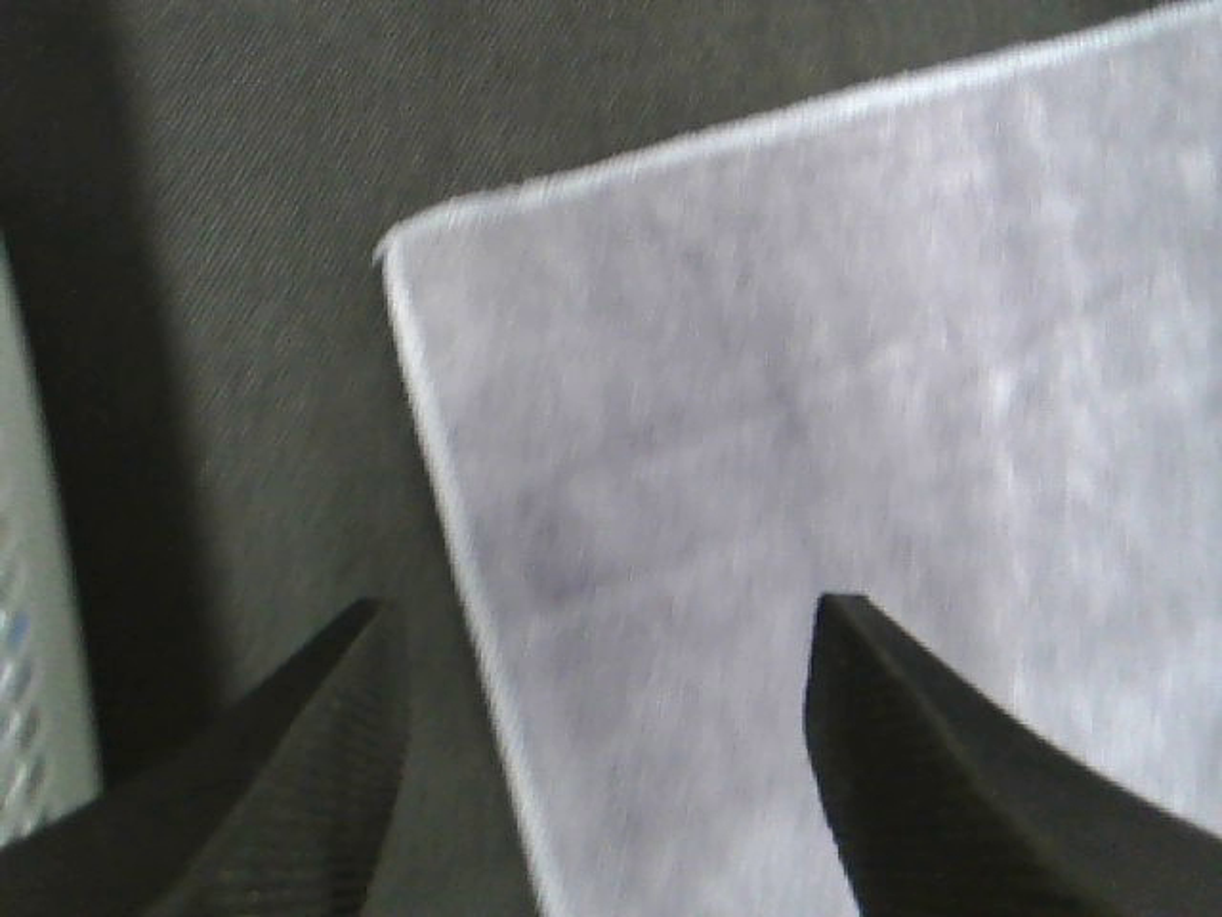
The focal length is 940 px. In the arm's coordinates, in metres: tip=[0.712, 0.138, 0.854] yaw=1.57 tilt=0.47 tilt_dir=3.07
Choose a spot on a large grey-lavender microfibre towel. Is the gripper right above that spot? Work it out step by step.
Large grey-lavender microfibre towel: pixel (881, 339)
Where the gripper would land: (580, 589)
Gap right in the picture ≈ 0.081 m
Gap up in the picture ≈ 0.068 m
Picture right, in the arm's axes = (cos(yaw), sin(yaw)) = (cos(1.57), sin(1.57)) = (0.001, 1.000)
Picture up, in the arm's axes = (-sin(yaw), cos(yaw)) = (-1.000, 0.001)
Move = gap right × picture right + gap up × picture up = 0.081 × (0.001, 1.000) + 0.068 × (-1.000, 0.001) = (-0.068, 0.081) m
Goal = tip + move = (0.712, 0.138) + (-0.068, 0.081) = (0.644, 0.219) m
Distance to move = √((-0.068)² + 0.081²) = 0.106 m
Lined up (within 0.02 m)? 0.106 ≥ 0.02, so no
